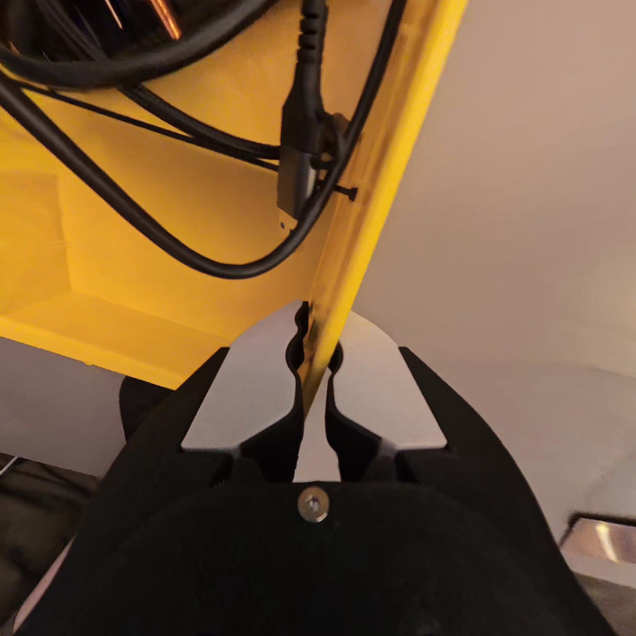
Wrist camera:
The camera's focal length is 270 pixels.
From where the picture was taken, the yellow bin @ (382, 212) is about 82mm away.
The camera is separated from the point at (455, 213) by 161mm.
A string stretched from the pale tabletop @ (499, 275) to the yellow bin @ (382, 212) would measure 133mm.
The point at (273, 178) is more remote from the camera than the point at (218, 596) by 119mm.
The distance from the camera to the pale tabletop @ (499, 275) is 173mm.
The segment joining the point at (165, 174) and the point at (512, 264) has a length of 226mm.
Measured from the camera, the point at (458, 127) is 143mm away.
